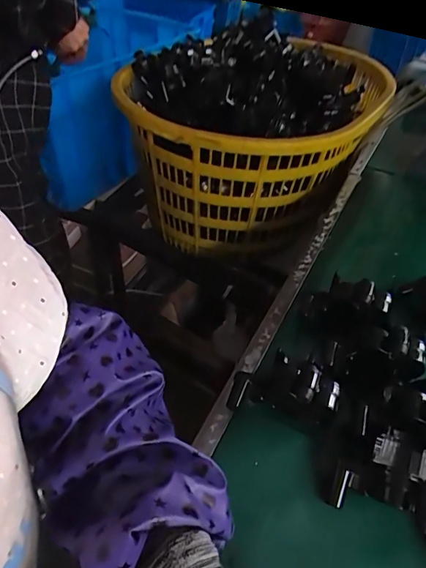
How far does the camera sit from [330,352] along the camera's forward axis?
0.415 meters

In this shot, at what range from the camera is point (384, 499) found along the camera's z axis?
0.316 m

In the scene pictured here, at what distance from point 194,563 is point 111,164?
39.33 inches

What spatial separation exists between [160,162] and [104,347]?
0.530 meters

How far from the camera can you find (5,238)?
26.0 centimetres

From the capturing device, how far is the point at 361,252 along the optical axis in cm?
59.2

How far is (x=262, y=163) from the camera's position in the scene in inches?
27.55

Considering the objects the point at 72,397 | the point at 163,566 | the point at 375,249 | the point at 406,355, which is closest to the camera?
the point at 163,566

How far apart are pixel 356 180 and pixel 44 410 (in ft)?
2.114

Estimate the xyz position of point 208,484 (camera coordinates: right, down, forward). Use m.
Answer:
(-0.003, 0.126, 0.269)

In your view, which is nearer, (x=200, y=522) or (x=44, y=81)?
(x=200, y=522)

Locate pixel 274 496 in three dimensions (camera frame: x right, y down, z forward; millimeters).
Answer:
(50, 171, 345)

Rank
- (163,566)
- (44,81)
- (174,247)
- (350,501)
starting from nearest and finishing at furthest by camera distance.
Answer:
(163,566), (350,501), (44,81), (174,247)

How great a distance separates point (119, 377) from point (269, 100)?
0.648 meters

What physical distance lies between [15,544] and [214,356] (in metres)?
0.935

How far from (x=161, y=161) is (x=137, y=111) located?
0.091m

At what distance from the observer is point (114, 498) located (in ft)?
0.864

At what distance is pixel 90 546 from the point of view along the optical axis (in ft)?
0.769

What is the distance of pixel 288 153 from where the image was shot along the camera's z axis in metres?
0.659

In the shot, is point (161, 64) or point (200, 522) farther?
point (161, 64)

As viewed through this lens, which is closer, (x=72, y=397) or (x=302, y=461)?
(x=72, y=397)

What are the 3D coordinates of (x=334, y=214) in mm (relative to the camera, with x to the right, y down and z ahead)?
(178, -102, 631)

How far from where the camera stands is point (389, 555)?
312 millimetres
